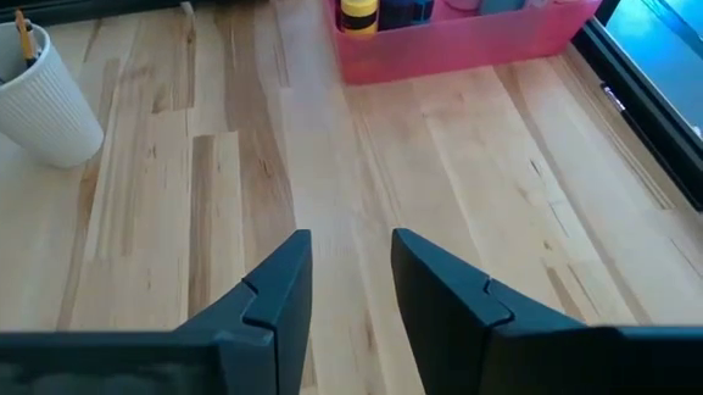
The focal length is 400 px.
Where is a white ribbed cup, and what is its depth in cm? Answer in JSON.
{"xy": [35, 109], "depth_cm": 30.2}
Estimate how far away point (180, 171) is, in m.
0.360
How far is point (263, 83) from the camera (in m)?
0.414
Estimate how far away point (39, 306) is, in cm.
29.9
